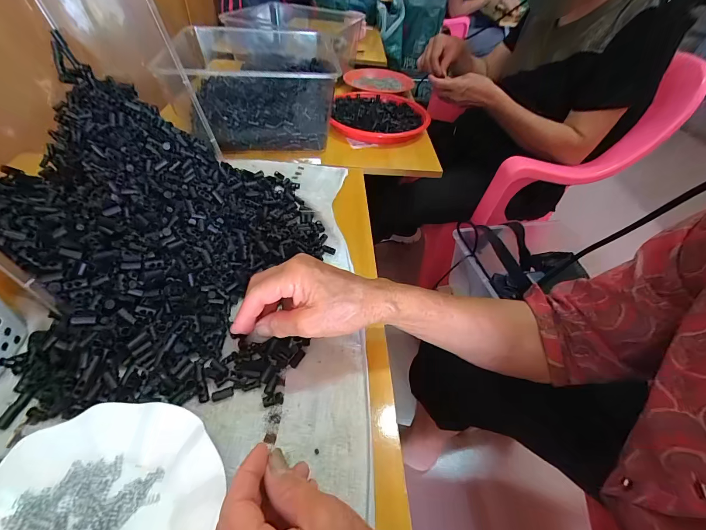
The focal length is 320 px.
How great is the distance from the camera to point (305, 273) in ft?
0.867

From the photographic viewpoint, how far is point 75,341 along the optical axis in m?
0.289

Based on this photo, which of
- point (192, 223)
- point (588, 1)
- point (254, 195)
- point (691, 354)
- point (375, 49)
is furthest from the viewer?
point (375, 49)

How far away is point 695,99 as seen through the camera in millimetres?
624

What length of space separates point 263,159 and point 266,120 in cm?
6.7

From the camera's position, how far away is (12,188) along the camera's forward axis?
34.3cm

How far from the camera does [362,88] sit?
0.815m

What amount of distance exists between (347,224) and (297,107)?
0.249 metres

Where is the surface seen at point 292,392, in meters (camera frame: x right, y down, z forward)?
(-0.059, 0.124, 0.308)

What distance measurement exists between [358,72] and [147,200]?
790mm

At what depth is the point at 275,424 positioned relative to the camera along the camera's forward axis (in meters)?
0.285

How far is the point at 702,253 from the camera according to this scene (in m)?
0.236

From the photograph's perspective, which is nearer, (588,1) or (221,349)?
(221,349)

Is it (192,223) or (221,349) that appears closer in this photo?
(221,349)

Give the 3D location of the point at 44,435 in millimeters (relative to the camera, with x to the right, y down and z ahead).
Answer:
(-243, 134, 250)

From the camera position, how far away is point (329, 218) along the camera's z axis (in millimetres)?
472

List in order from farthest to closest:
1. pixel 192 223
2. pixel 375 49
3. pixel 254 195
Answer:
pixel 375 49 → pixel 254 195 → pixel 192 223

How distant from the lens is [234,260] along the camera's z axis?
37.2 centimetres

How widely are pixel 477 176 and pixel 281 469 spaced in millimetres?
674

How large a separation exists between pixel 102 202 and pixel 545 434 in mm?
626

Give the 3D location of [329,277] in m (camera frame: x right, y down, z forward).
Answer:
(-0.020, 0.010, 0.271)

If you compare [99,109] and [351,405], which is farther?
[99,109]

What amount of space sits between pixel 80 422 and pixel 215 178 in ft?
0.989
